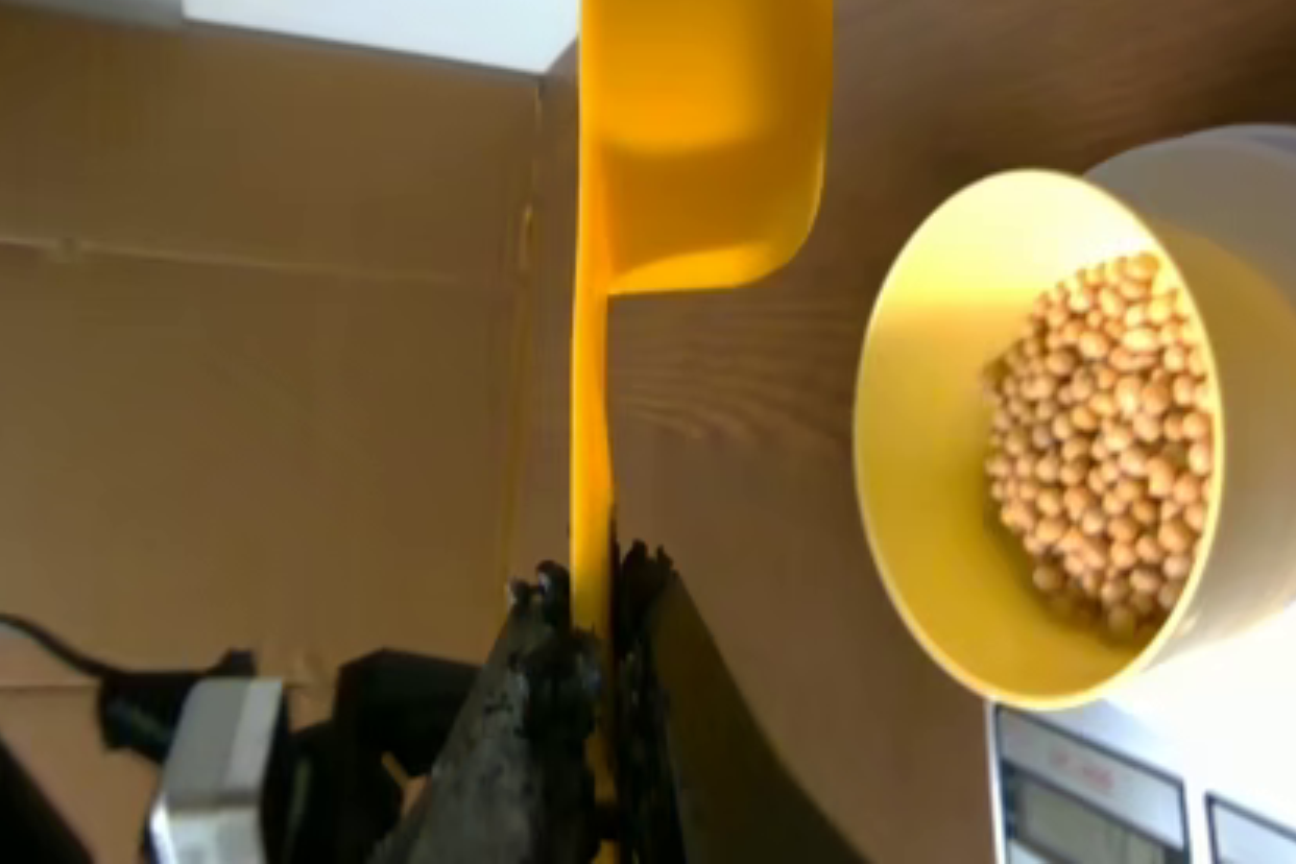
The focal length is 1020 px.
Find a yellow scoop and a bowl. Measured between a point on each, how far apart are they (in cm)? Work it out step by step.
Yellow scoop: at (702, 48), depth ≈ 11.0 cm
Bowl: at (1031, 223), depth ≈ 24.6 cm
Offset in the image plane ≈ 9.8 cm
Depth offset = 24.6 − 11.0 = 13.6 cm
Straight-line distance = √(offset in the image plane² + depth offset²) = √(9.8² + 13.6²) = 16.8 cm
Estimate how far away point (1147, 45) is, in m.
0.306
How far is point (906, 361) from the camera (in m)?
0.284
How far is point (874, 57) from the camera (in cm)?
45.1
